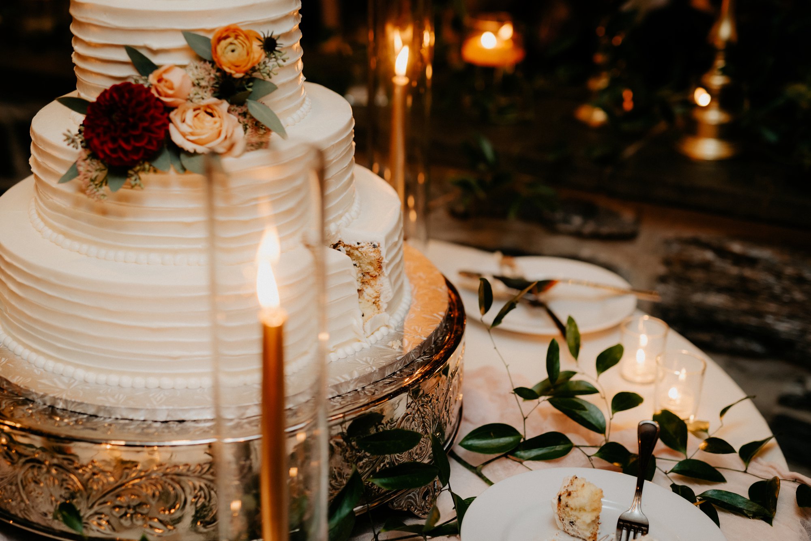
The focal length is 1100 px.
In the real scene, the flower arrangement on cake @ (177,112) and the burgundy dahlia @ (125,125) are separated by 4.0 cm, point to point.
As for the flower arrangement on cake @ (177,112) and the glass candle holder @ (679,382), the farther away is the glass candle holder.
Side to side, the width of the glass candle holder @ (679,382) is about 4.6 cm.
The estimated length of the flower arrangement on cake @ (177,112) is 19.8 cm.
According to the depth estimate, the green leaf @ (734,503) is 94.5 cm from the camera.
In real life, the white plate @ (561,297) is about 20.1 cm long.
